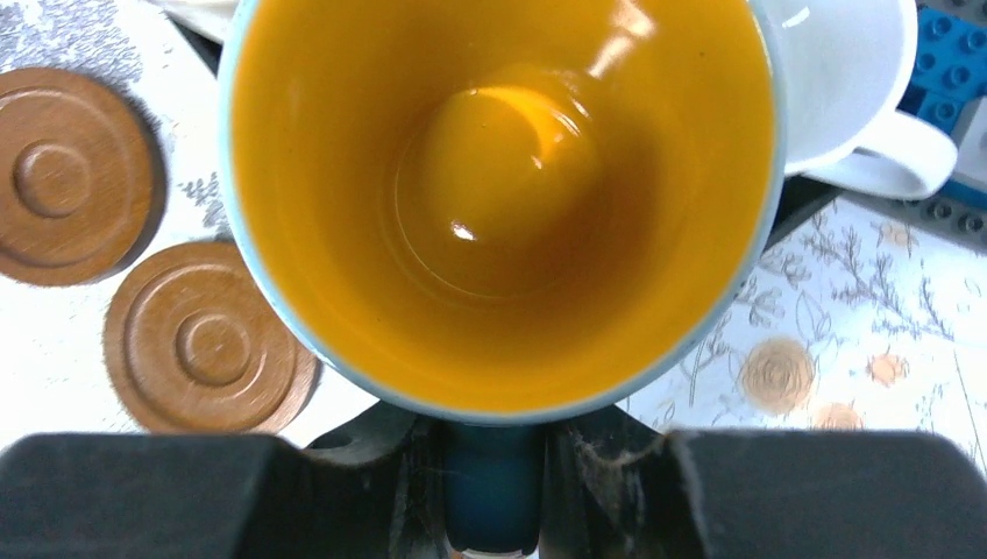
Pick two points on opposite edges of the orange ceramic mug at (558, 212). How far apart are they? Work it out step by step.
Actual size ≈ 8.1 cm
Opposite edges: (228, 212), (772, 212)
Size in pixels = 772 − 228 = 544 px
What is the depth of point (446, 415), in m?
0.076
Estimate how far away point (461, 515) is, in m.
0.103
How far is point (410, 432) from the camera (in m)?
0.078
